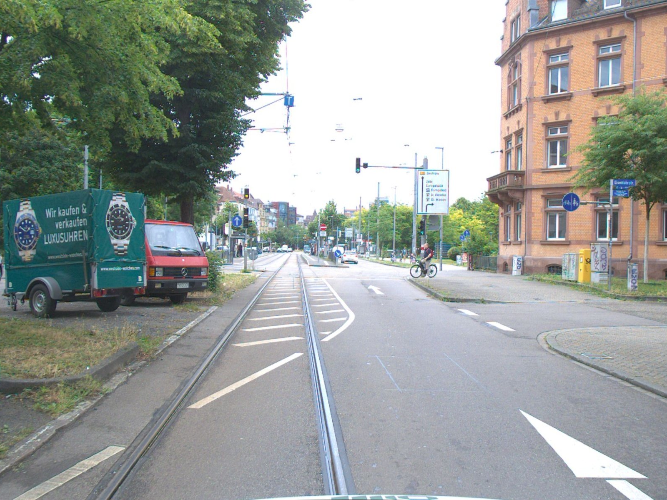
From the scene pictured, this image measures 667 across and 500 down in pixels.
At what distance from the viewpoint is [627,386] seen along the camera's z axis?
25.7 feet

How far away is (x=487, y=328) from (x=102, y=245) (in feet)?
24.7

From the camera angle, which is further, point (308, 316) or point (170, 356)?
point (308, 316)

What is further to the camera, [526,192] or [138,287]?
[526,192]

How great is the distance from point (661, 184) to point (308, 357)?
18.7m

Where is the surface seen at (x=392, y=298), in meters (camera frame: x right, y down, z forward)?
(1.76, 1.40, 20.22)

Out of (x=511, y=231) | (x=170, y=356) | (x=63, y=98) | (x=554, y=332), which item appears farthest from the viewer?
(x=511, y=231)

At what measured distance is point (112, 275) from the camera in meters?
12.9

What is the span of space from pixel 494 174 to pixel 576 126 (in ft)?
20.2

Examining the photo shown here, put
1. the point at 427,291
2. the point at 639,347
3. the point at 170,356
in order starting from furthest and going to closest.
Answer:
the point at 427,291 > the point at 639,347 > the point at 170,356

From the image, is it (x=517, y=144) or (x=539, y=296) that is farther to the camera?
(x=517, y=144)

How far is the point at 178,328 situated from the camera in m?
11.9

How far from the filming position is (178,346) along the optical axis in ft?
33.8

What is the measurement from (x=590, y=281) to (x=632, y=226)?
33.1 ft

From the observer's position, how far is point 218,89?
17826 millimetres

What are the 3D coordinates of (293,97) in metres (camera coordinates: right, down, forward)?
(-1.23, -4.51, 20.91)

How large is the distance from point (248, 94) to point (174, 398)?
15800 millimetres

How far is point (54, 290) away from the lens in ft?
42.1

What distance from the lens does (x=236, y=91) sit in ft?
59.4

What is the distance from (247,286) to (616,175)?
1375 centimetres

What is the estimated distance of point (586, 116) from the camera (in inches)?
1347

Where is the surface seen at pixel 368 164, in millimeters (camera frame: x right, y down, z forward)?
(1939, -4575, 37609)

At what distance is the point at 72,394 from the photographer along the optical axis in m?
6.43
